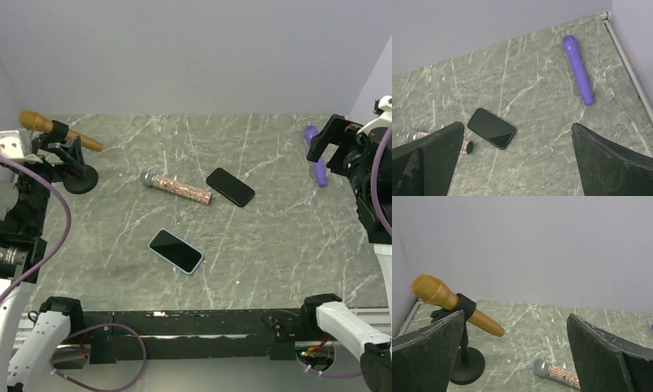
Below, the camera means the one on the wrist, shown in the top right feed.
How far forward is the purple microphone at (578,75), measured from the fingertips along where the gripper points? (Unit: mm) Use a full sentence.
The approach depth from the fingertips to the purple microphone at (578,75) is about 324 mm.

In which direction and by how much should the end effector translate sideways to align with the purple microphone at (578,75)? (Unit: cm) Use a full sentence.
Measured sideways from the fingers, the position of the purple microphone at (578,75) is 16.3 cm to the right.

